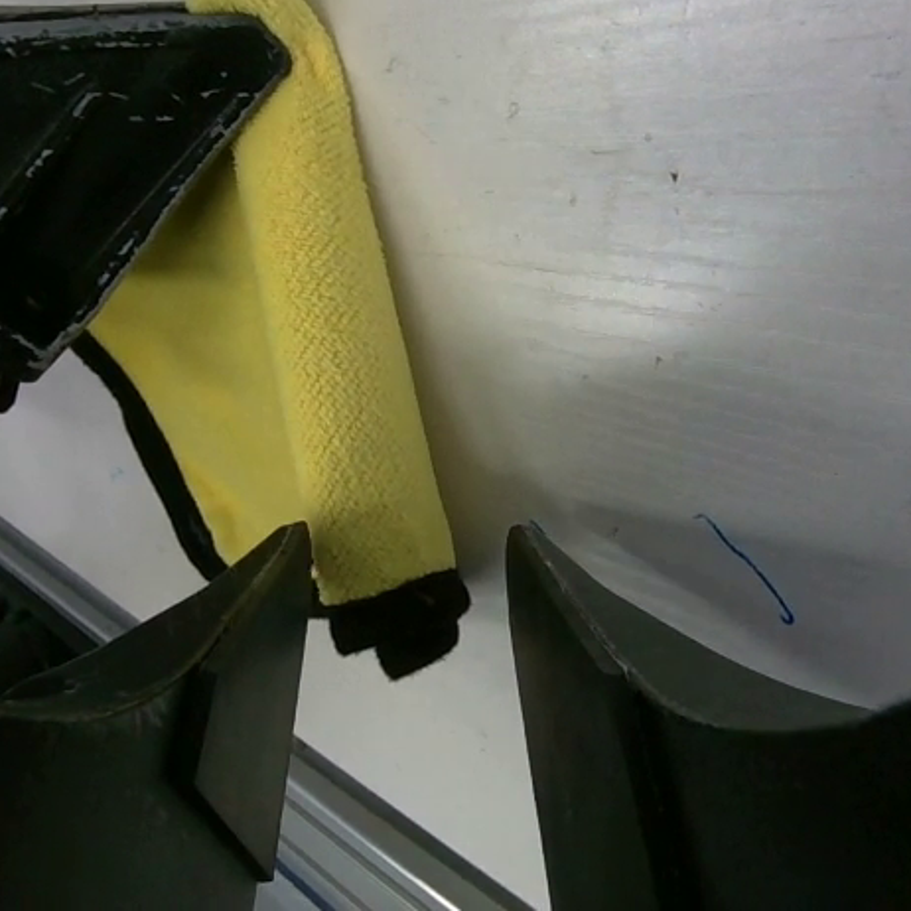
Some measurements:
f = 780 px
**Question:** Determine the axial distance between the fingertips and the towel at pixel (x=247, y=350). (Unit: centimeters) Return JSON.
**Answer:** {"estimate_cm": 6.2}

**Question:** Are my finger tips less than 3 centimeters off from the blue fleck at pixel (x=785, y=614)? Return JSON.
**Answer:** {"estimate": false}

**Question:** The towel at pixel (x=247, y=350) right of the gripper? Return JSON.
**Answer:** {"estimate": false}

